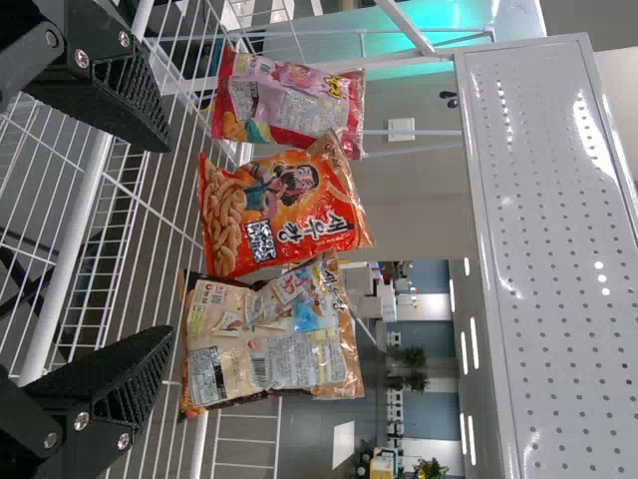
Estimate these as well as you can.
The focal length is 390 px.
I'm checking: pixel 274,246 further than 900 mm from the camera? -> No
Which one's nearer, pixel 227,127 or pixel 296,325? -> Pixel 296,325
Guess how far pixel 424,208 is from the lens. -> 1747 mm
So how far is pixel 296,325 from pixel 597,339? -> 328 mm
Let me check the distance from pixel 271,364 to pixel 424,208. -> 1438 mm
